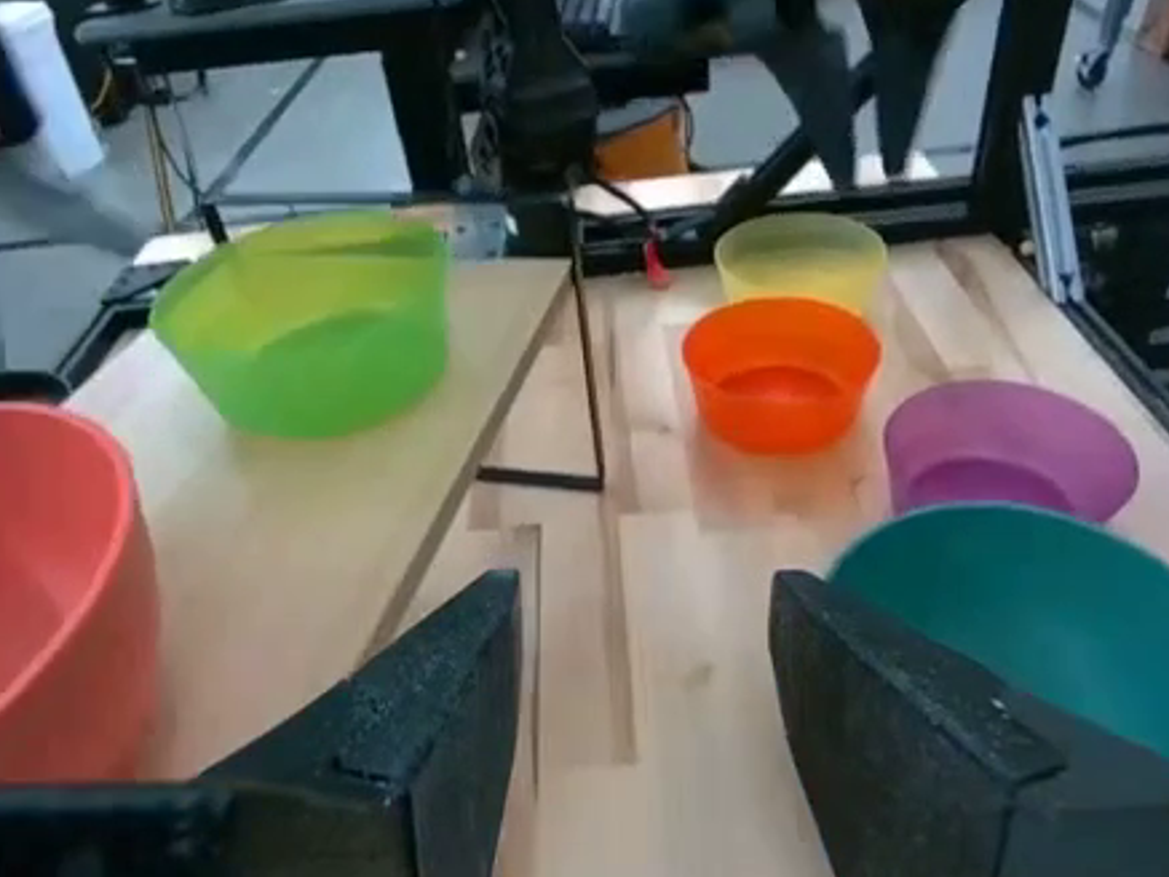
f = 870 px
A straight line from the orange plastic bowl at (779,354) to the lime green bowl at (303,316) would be 0.318 m long.
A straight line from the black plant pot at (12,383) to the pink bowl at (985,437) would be 0.563 m long.
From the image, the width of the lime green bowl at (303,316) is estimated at 0.111 m.
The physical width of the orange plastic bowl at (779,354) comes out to 0.110 m.
